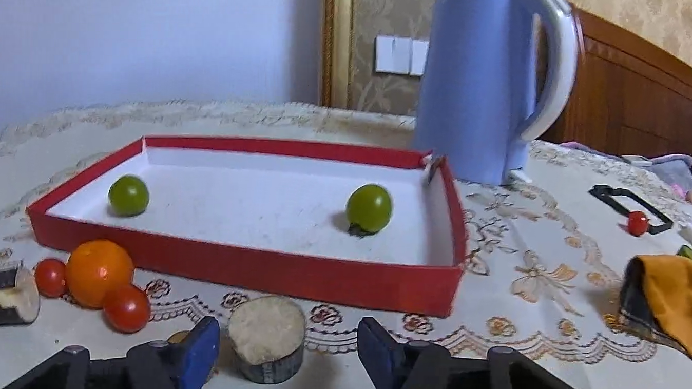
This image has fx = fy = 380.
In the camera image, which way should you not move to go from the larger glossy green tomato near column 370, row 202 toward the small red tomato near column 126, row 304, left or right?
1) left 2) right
2
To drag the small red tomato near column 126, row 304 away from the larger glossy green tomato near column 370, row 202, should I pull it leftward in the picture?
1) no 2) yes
2
